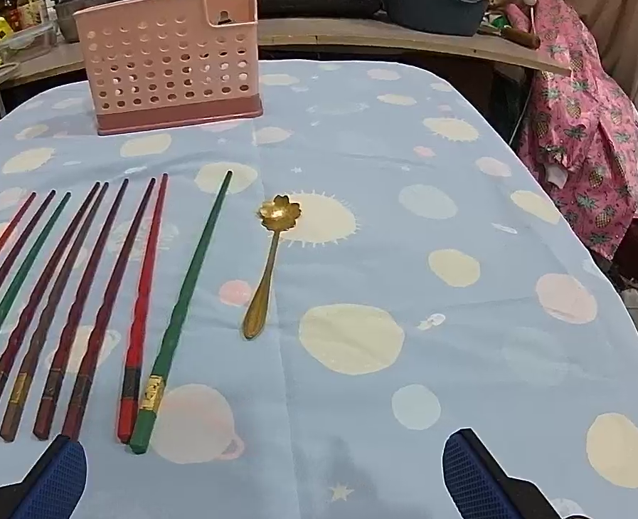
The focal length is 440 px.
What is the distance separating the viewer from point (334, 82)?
1.835 ft

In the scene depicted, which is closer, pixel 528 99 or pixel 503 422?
pixel 503 422

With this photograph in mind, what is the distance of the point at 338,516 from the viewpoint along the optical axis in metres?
0.155

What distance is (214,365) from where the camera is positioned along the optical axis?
21.1cm

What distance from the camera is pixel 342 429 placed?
187 mm

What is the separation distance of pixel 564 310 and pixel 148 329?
25.3cm

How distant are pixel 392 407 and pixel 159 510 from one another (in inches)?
4.52

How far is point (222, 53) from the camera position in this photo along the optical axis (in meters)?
0.411

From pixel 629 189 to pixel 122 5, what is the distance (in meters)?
0.951

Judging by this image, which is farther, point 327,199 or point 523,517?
point 327,199

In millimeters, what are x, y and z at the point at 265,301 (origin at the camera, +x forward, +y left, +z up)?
(246, 30, -23)

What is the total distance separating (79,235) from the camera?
0.285 metres

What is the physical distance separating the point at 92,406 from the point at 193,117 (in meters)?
0.339

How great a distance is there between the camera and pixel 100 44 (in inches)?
14.61

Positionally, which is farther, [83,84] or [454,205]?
[83,84]

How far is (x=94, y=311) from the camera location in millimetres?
234

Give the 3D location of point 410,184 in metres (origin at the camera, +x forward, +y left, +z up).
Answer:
(0.353, -0.075, 0.062)

